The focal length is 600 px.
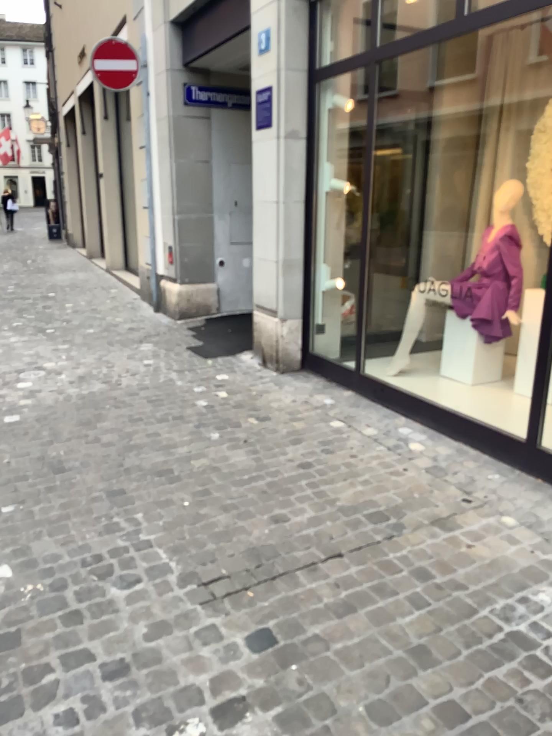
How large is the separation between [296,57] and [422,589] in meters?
3.69

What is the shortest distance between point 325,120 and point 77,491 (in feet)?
10.5

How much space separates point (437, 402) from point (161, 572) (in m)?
2.06

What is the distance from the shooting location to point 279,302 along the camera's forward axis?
472 centimetres

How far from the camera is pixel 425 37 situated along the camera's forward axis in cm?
339

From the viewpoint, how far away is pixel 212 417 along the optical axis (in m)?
3.90

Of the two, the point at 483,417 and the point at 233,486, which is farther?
the point at 483,417

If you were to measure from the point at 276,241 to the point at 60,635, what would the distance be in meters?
3.26

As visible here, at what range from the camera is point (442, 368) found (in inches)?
173

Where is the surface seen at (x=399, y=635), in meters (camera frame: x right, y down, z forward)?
(0.40, 0.89, 1.95)

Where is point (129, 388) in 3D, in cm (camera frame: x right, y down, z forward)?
(-108, 21, 448)

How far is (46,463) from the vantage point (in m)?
3.29

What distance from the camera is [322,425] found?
12.2 ft

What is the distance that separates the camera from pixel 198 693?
5.68 ft

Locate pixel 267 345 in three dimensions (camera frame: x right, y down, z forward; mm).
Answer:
(-60, -119, 4848)

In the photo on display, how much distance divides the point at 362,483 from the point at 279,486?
41cm

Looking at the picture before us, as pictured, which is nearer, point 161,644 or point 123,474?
point 161,644

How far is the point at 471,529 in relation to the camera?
8.33ft

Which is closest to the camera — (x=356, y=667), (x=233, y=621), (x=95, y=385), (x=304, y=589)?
(x=356, y=667)

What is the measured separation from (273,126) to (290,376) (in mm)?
1852

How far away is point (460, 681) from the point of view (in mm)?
1760

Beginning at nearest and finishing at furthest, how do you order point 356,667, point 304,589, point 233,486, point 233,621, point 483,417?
point 356,667 → point 233,621 → point 304,589 → point 233,486 → point 483,417

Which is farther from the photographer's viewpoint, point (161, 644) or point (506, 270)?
point (506, 270)
